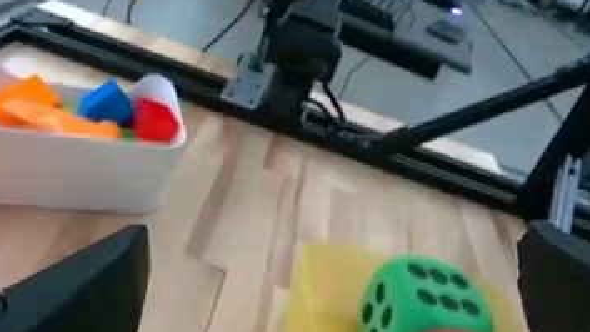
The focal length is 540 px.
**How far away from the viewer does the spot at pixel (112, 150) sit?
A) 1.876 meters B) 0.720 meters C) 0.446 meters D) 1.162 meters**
C)

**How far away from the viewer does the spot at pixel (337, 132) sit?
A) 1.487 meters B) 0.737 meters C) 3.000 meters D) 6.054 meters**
B)

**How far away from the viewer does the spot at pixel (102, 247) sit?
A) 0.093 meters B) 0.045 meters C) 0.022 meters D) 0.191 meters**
A)

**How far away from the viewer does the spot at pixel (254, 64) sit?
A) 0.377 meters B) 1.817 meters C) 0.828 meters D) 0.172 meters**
C)

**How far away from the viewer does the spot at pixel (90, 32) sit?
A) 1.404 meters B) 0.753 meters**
B)

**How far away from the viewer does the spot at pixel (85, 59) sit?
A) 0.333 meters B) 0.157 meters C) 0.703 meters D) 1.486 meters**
C)

